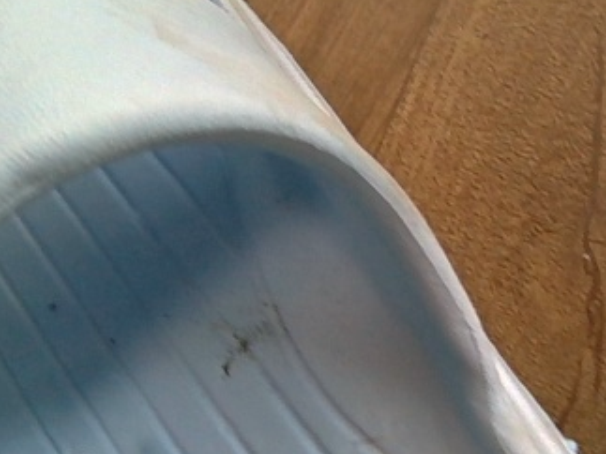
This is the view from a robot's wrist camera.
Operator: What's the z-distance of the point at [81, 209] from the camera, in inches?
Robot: It's about 5.4 inches away.
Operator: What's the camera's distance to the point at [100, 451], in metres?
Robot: Approximately 0.122 metres.
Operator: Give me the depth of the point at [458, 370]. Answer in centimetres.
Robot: About 11.2 centimetres.
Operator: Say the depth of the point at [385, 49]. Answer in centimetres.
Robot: Maybe 13.6 centimetres.
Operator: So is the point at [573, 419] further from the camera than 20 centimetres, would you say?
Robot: No.
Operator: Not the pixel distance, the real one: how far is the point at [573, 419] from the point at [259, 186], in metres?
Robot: About 0.063 metres.
